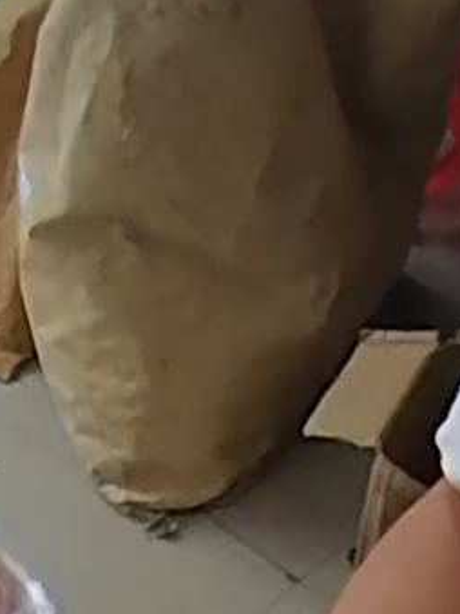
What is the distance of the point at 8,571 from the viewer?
60.3 cm

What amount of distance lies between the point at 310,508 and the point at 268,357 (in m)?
0.146

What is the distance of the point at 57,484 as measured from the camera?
1.138m

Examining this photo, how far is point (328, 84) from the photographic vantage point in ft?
3.408

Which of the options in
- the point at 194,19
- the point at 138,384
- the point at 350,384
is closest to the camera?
the point at 350,384

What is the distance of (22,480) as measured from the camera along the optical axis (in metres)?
1.147

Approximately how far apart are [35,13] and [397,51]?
459 mm

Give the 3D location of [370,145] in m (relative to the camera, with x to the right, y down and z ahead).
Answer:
(0.126, -0.145, 1.070)

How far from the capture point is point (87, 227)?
3.531ft

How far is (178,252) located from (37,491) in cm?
26.8

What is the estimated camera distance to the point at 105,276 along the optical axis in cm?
108.9

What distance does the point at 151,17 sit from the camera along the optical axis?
38.35 inches

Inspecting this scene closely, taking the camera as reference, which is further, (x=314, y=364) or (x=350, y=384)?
(x=314, y=364)

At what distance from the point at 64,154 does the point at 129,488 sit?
12.30 inches

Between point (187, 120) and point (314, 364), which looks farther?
point (314, 364)

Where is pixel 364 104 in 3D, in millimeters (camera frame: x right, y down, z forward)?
(119, -179, 1051)

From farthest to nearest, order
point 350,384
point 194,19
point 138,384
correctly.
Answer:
point 138,384 > point 194,19 > point 350,384

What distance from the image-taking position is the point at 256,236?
1062mm

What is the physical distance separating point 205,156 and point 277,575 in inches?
14.65

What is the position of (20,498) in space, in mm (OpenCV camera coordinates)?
(-196, 180, 1129)

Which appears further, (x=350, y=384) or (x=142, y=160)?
(x=142, y=160)

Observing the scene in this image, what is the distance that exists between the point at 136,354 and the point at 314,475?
20.6cm

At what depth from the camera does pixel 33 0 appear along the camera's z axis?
4.286ft
